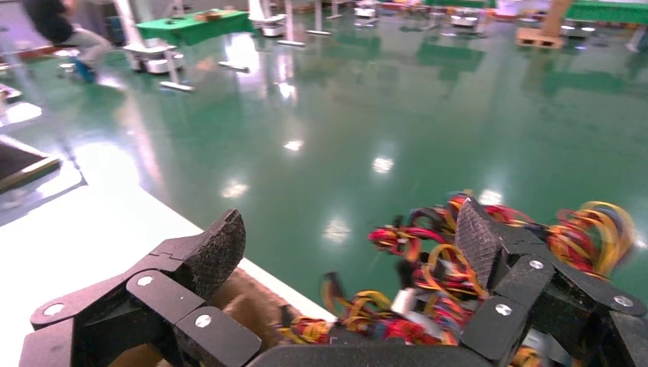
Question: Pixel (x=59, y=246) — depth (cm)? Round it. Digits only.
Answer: 91

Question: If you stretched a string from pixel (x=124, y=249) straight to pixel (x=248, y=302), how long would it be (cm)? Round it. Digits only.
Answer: 61

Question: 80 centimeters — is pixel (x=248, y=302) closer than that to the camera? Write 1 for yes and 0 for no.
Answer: 1

